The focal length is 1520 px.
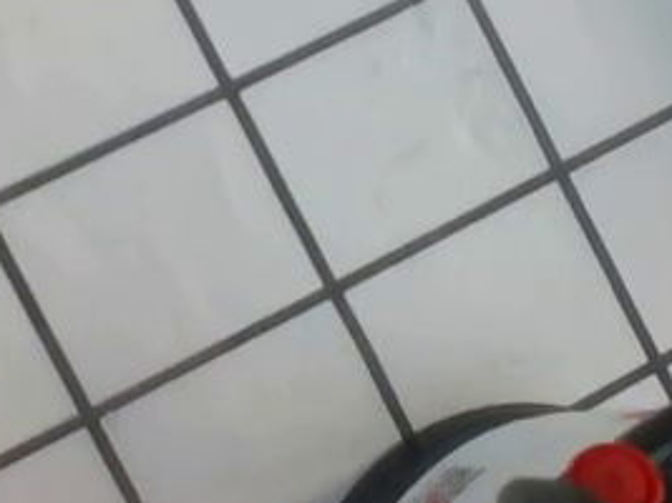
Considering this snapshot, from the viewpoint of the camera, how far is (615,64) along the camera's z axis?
281 millimetres

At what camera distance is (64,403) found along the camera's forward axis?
24.9 cm

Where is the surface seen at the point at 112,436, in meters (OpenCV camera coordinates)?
(-0.037, 0.031, 0.251)

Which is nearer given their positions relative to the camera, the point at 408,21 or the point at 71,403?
the point at 71,403

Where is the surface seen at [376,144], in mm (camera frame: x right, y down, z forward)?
(7, -19, 268)

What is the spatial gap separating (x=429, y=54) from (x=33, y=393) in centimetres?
9.2

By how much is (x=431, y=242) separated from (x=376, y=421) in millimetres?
33

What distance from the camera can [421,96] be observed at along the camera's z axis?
0.890 feet

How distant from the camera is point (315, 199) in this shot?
26.4 cm

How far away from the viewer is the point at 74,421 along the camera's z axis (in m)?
0.249

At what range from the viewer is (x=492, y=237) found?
0.889ft

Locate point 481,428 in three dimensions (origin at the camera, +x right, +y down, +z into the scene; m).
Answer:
(0.024, 0.030, 0.254)

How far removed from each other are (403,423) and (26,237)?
72 millimetres

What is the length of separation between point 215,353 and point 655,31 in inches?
3.99

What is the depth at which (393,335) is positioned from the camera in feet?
0.868

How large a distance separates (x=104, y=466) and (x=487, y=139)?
0.089m

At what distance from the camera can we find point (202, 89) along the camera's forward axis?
10.31 inches

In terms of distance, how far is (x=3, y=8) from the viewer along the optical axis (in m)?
0.255

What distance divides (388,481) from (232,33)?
8.2 centimetres
